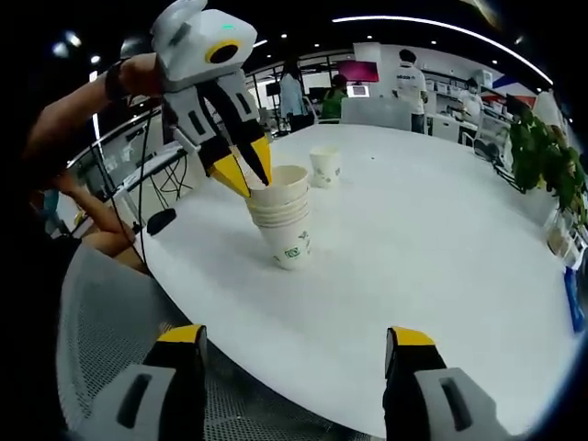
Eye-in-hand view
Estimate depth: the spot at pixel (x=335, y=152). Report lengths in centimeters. about 36.4 centimeters
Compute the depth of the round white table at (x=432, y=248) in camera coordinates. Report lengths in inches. about 9.7 inches
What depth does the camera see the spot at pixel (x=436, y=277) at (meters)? about 0.208 meters
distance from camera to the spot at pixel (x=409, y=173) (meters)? about 0.438 meters
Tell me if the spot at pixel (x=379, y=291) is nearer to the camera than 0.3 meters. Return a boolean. true
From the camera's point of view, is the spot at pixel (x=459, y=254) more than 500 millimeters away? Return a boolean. false
